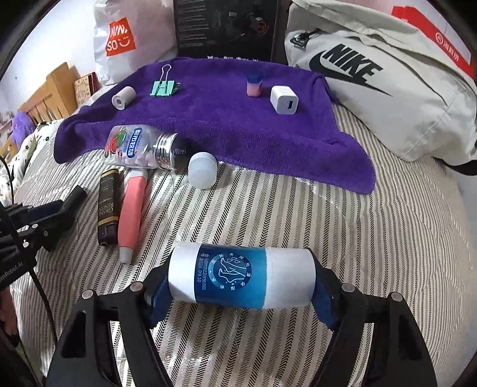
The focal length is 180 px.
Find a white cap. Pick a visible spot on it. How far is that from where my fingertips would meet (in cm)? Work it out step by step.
Where the fingertips would meet: pixel (244, 252), depth ~ 12.9 cm
White cap: pixel (203, 170), depth ~ 12.9 cm
Ahead = object depth - fingertip depth = 12.9 - 12.9 = 0.0 cm
Right of the fingertips ~ -3.0 cm
Down from the fingertips ~ -6.0 cm
Straight-line distance = sqrt(ahead**2 + right**2 + down**2) = sqrt(0.0**2 + (-3.0)**2 + (-6.0)**2) = 6.7 cm
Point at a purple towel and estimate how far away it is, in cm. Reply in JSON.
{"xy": [224, 125], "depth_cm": 13.2}
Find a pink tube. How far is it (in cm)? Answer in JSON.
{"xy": [133, 208], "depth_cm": 12.3}
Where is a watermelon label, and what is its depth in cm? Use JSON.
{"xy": [140, 146], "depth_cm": 12.6}
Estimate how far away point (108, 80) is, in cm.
28.9
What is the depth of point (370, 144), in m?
0.19
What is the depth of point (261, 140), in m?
0.13
